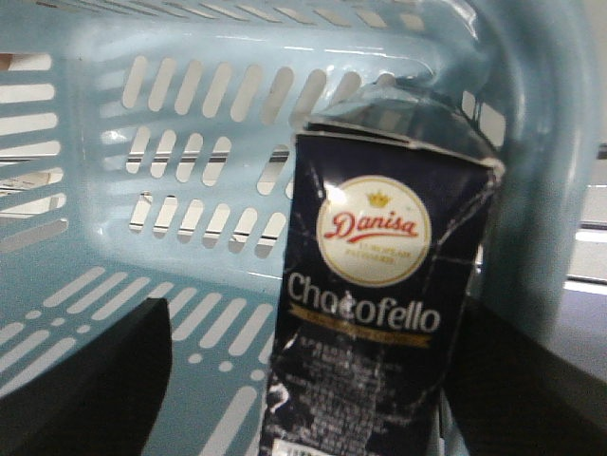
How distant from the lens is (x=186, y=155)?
0.281 m

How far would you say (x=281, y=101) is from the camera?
0.248 meters

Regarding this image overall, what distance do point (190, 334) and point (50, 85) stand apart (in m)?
0.165

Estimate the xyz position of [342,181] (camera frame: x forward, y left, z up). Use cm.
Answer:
(8.9, -0.7, 0.6)

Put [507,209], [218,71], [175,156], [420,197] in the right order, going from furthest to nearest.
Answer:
[175,156] > [218,71] > [507,209] > [420,197]

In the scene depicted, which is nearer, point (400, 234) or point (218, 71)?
point (400, 234)

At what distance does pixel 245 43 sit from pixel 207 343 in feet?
0.517

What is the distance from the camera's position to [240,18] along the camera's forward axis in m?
0.238

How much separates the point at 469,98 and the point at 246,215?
0.479 feet

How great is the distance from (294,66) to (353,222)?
0.556 feet

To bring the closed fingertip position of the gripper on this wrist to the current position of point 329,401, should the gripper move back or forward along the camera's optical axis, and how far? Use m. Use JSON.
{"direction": "back", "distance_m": 0.019}

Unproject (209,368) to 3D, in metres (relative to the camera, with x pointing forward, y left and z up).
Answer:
(0.225, 0.045, -0.073)

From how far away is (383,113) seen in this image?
0.376ft

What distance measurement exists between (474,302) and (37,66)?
0.266m

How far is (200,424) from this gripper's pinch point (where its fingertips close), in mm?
103

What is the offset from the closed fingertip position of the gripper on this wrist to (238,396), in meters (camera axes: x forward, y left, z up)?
(0.088, 0.029, -0.051)

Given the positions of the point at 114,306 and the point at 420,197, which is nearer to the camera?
the point at 420,197

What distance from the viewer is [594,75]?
0.086 meters

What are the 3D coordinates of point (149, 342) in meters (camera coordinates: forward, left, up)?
(0.102, 0.034, -0.028)

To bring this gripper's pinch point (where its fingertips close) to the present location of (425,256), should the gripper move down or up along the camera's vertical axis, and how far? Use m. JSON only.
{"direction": "up", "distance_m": 0.022}

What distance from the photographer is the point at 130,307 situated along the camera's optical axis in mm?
267

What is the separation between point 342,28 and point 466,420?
17.8 cm

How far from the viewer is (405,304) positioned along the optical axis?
3.56 inches

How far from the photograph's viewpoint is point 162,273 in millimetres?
300

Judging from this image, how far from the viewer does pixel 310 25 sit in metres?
0.227

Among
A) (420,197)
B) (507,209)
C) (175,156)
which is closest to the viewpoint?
(420,197)

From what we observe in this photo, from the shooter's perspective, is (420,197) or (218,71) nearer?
(420,197)
